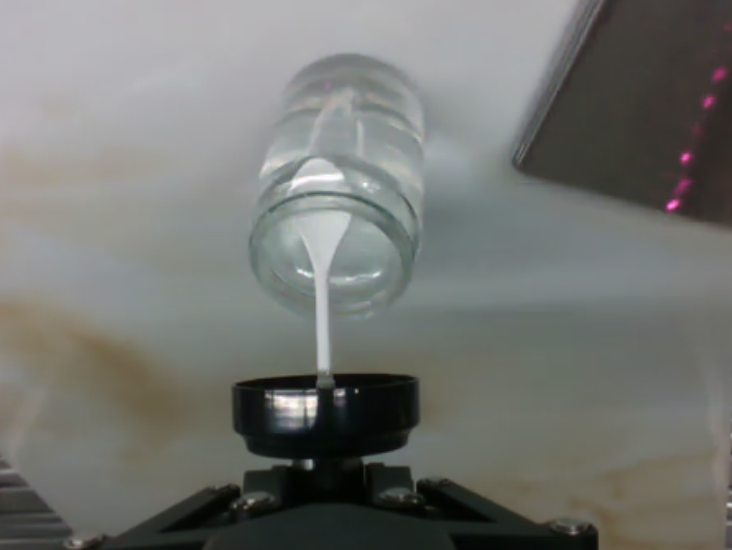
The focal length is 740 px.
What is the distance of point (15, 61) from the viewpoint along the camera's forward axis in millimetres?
332

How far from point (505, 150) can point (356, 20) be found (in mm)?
91

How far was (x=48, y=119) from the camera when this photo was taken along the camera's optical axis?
1.154ft

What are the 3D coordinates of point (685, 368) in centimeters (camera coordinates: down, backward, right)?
(5.3, -43.2, 18.2)

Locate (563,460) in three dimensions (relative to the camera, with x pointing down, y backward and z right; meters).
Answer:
(0.123, -0.501, 0.131)

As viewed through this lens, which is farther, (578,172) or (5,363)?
(5,363)

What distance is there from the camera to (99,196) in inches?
14.97

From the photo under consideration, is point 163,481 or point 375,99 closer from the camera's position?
point 375,99

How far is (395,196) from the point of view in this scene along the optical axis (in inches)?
10.23

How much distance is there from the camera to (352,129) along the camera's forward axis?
0.909 feet

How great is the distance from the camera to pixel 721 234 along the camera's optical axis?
1.207ft

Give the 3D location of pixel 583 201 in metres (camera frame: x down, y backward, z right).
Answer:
(-0.035, -0.361, 0.104)

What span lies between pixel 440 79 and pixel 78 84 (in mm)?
165

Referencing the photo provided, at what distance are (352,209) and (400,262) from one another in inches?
1.13

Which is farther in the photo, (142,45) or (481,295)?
(481,295)

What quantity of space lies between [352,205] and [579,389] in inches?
10.24

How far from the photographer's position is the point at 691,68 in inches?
11.68

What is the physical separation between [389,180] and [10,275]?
270 mm

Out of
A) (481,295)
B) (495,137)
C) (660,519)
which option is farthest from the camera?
(660,519)

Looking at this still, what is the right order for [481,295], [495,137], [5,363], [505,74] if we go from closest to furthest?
1. [505,74]
2. [495,137]
3. [481,295]
4. [5,363]

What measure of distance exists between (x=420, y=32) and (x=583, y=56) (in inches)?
2.60

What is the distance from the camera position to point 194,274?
41.2 cm

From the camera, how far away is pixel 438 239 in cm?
38.3
